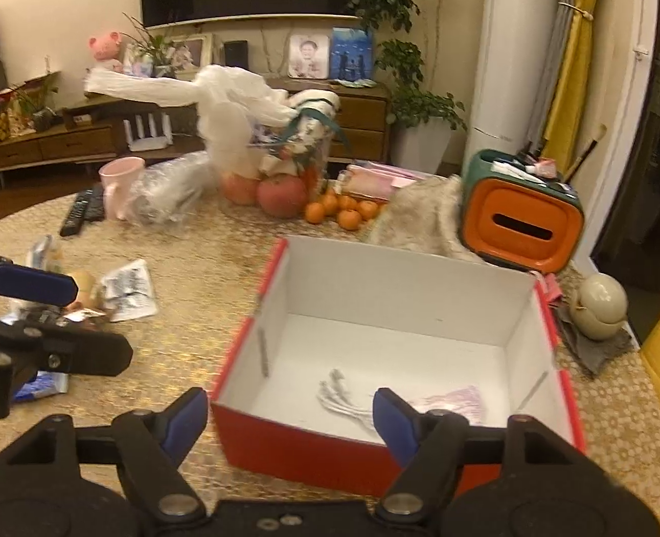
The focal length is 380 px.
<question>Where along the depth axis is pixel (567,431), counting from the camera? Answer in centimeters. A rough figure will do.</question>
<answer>24 centimeters</answer>
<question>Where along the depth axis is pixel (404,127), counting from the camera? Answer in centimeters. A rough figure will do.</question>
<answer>160 centimeters</answer>
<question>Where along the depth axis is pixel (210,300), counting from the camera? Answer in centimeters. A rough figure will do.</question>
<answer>47 centimeters</answer>
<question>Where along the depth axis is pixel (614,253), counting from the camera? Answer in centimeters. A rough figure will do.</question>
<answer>140 centimeters</answer>
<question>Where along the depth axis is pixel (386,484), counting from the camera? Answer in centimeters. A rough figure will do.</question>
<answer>26 centimeters</answer>
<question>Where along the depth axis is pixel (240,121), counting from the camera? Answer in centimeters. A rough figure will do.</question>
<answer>50 centimeters</answer>
